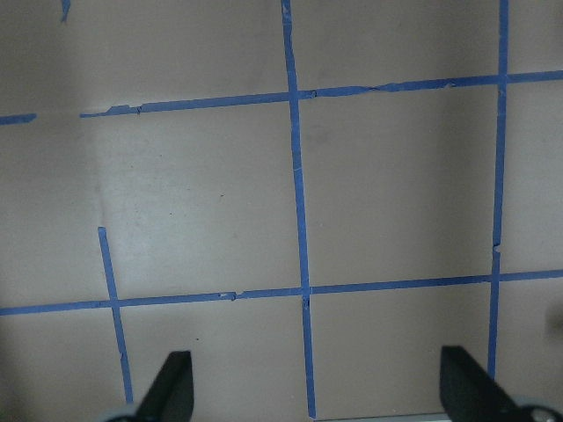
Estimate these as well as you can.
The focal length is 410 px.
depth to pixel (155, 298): 0.527 m
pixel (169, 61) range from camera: 0.464 m
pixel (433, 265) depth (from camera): 0.512 m
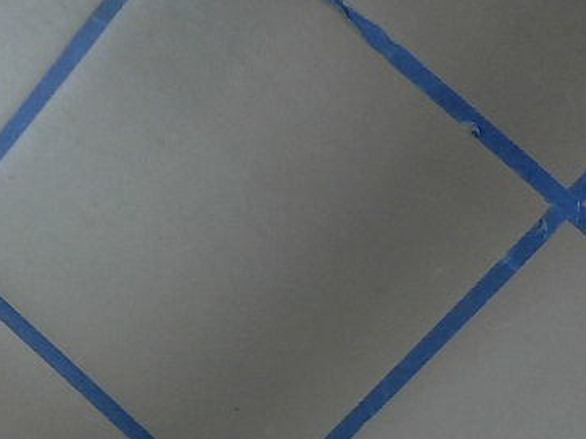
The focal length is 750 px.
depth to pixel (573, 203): 0.368 m
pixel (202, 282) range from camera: 0.394 m
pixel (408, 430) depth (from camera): 0.387 m
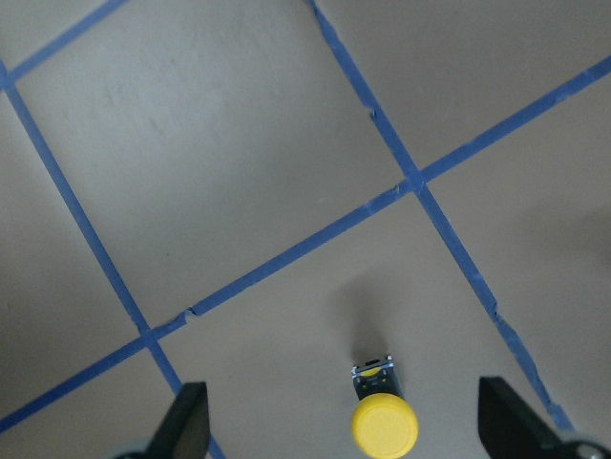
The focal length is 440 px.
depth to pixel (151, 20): 0.345 m
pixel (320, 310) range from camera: 0.333 m
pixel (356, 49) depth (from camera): 0.323 m
